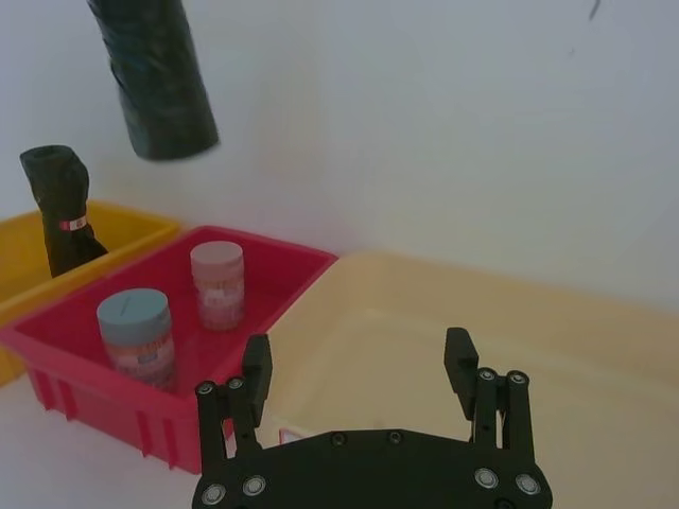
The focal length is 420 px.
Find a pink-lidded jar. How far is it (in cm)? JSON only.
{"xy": [218, 267], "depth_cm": 38.9}
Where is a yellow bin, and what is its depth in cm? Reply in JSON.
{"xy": [128, 232], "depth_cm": 52.0}
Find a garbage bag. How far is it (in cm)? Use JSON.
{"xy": [57, 175], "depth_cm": 39.3}
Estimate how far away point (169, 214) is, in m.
0.523
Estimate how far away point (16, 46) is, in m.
0.501
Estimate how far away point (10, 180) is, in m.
0.596
